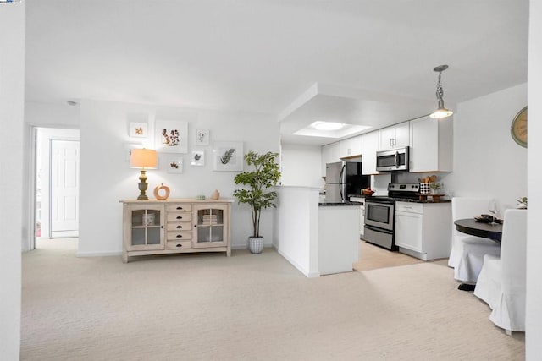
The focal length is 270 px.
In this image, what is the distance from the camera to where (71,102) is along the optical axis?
152 inches

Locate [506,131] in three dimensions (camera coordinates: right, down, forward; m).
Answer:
(2.82, -0.59, 3.20)

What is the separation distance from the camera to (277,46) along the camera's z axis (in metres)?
2.23

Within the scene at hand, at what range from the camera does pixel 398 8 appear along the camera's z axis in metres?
1.75

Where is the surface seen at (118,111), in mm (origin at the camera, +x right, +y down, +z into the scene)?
(-2175, -988, 3807)

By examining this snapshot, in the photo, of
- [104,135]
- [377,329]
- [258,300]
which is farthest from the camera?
[104,135]

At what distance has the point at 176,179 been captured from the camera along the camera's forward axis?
4.01m

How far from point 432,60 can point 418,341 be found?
2335 millimetres

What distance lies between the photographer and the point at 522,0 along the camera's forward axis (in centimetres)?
164

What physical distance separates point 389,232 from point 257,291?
2.58 meters

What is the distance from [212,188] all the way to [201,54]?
2.18 m

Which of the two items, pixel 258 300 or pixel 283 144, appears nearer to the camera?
pixel 258 300

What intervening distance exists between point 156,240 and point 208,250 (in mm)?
698

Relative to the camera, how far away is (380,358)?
1.59m

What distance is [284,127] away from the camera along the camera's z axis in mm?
4707

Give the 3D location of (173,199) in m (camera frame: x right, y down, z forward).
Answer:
(-1.34, 0.27, 3.65)

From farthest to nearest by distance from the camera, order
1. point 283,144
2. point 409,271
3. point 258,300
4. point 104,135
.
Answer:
point 283,144 → point 104,135 → point 409,271 → point 258,300

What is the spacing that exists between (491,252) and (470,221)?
0.34 m

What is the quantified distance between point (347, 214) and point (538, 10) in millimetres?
2388

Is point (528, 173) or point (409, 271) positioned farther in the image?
point (409, 271)

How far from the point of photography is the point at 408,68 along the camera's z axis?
2.65m

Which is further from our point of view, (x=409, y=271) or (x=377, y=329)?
(x=409, y=271)

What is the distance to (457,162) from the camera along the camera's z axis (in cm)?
379
